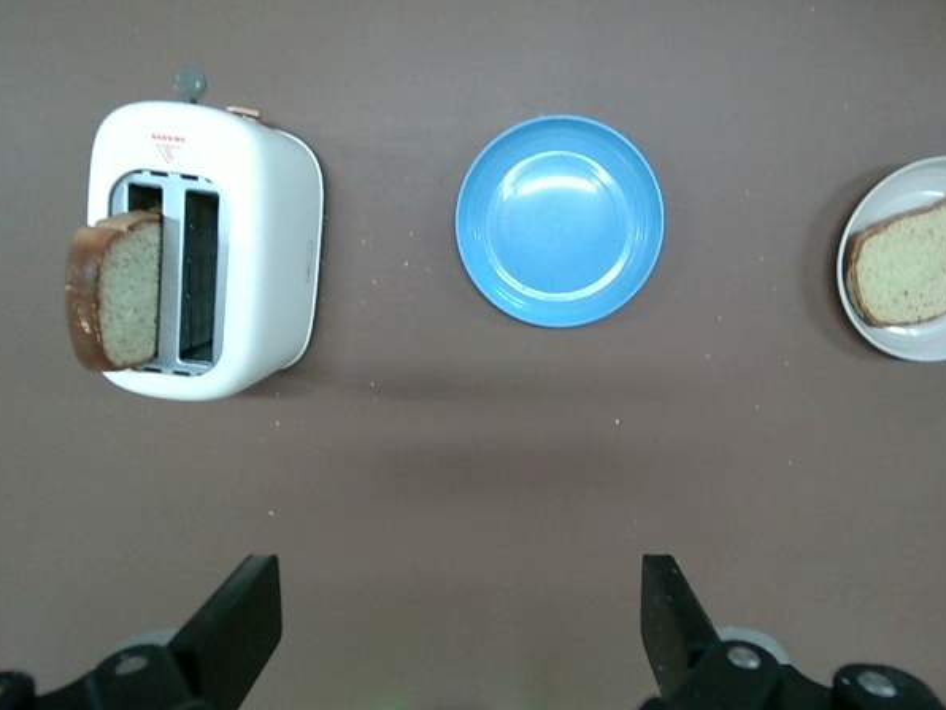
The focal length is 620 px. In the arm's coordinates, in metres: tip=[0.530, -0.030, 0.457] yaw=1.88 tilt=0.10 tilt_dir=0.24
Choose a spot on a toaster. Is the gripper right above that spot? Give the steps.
Toaster: pixel (234, 185)
Going straight down, the gripper lands at: (495, 309)
Offset right in the picture ≈ -0.184 m
Offset up in the picture ≈ 0.118 m
Picture right, in the arm's axes = (cos(yaw), sin(yaw)) = (cos(1.88), sin(1.88)) = (-0.304, 0.953)
Picture up, in the arm's axes = (-sin(yaw), cos(yaw)) = (-0.953, -0.304)
Move = offset right * picture right + offset up * picture up = -0.184 * (-0.304, 0.953) + 0.118 * (-0.953, -0.304) = (-0.057, -0.211) m
Goal = tip + move = (0.530, -0.030) + (-0.057, -0.211) = (0.473, -0.241) m
Distance to move = sqrt((-0.057)^2 + (-0.211)^2) = 0.219 m
Lined up (within 0.02 m)? 0.219 >= 0.02, so no
